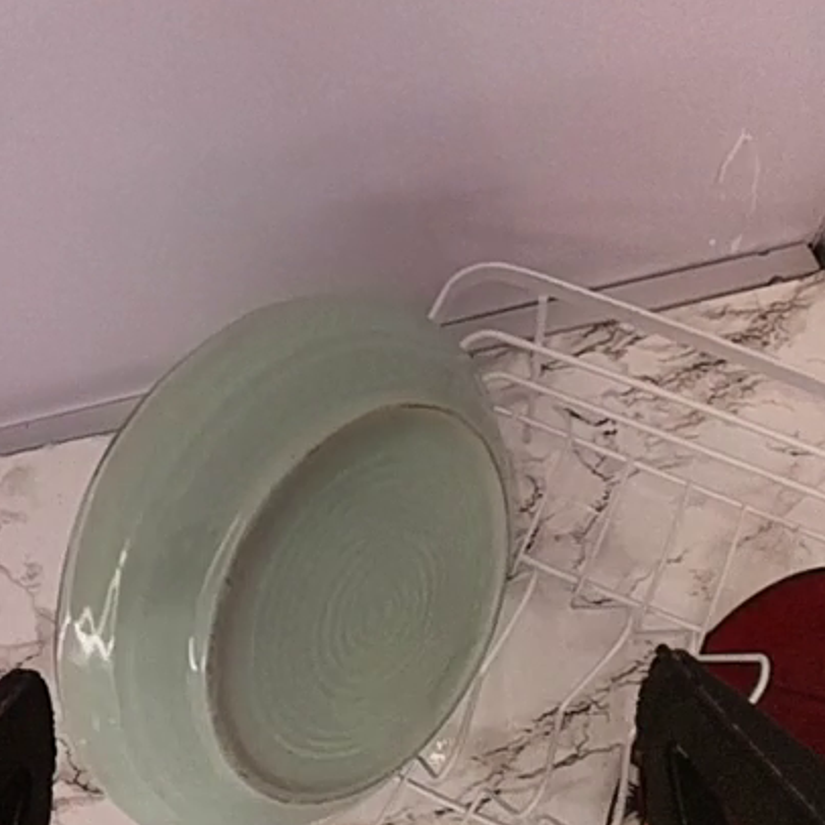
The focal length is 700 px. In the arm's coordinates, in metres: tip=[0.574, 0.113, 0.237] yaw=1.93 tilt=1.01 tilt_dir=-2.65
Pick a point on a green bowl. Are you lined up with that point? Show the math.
Green bowl: pixel (291, 545)
Spot straight below the gripper: (429, 725)
Offset right in the image ≈ -0.027 m
Offset up in the image ≈ 0.047 m
Image right, in the arm's axes = (cos(yaw), sin(yaw)) = (cos(1.93), sin(1.93)) = (-0.352, 0.936)
Image up, in the arm's axes = (-sin(yaw), cos(yaw)) = (-0.936, -0.352)
Move = offset right × image right + offset up × image up = -0.027 × (-0.352, 0.936) + 0.047 × (-0.936, -0.352) = (-0.034, -0.042) m
New position = tip + move = (0.574, 0.113) + (-0.034, -0.042) = (0.540, 0.071) m
Length of the move = √((-0.034)² + (-0.042)²) = 0.054 m
Lined up (within 0.02 m)? 0.054 ≥ 0.02, so no
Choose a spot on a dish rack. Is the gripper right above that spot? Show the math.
Dish rack: pixel (673, 486)
Spot straight below the gripper: (429, 725)
Offset right in the image ≈ 0.122 m
Offset up in the image ≈ 0.102 m
Image right, in the arm's axes = (cos(yaw), sin(yaw)) = (cos(1.93), sin(1.93)) = (-0.352, 0.936)
Image up, in the arm's axes = (-sin(yaw), cos(yaw)) = (-0.936, -0.352)
Move = offset right × image right + offset up × image up = 0.122 × (-0.352, 0.936) + 0.102 × (-0.936, -0.352) = (-0.138, 0.078) m
New position = tip + move = (0.574, 0.113) + (-0.138, 0.078) = (0.436, 0.191) m
Length of the move = √((-0.138)² + 0.078²) = 0.159 m
Lined up (within 0.02 m)? 0.159 ≥ 0.02, so no
